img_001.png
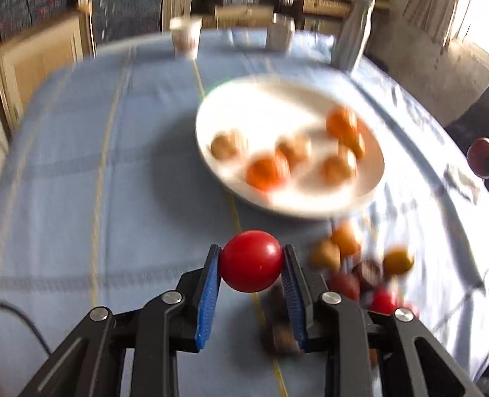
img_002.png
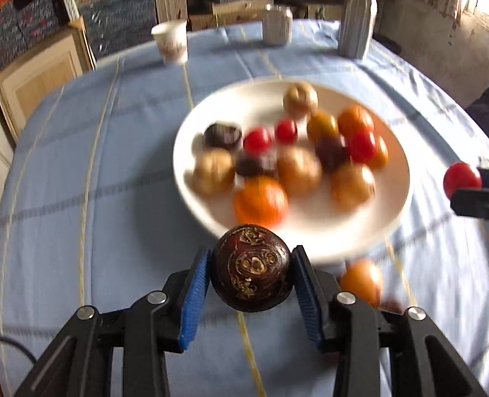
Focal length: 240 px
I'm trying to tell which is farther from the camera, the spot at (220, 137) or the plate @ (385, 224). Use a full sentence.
In this photo, of the spot at (220, 137) and the plate @ (385, 224), the more distant one is the spot at (220, 137).
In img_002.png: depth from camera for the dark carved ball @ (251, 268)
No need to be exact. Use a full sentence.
The range from the camera to the dark carved ball @ (251, 268) is 10 cm.
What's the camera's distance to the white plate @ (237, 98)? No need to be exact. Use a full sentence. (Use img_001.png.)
The photo places the white plate @ (237, 98) at a depth of 35 cm.
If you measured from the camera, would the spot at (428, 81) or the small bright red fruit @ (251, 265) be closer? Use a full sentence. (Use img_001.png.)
Weighing the spot at (428, 81) against the small bright red fruit @ (251, 265) for camera distance, the nearer is the small bright red fruit @ (251, 265).
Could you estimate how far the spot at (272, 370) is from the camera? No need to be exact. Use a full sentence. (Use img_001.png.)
The distance between the lens and the spot at (272, 370) is 17 cm.
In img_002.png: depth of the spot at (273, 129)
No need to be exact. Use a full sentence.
From where the picture was taken, the spot at (273, 129) is about 29 cm away.
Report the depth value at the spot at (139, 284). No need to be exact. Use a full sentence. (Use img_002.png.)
Along the camera's viewing axis, the spot at (139, 284) is 20 cm out.
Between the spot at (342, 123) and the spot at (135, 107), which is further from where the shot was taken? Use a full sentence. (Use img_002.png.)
Of the spot at (135, 107) and the spot at (342, 123), the more distant from the viewpoint is the spot at (135, 107).
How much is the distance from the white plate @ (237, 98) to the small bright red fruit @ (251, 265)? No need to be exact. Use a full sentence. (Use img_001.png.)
The straight-line distance between the white plate @ (237, 98) and the small bright red fruit @ (251, 265) is 30 cm.
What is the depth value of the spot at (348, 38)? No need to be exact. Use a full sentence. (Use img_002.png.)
The distance between the lens and the spot at (348, 38) is 40 cm.
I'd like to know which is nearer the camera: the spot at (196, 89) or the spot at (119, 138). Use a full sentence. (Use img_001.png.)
Looking at the spot at (196, 89) and the spot at (119, 138), the camera sits closer to the spot at (119, 138).
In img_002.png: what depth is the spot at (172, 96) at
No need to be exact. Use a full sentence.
Looking through the camera, the spot at (172, 96) is about 36 cm away.
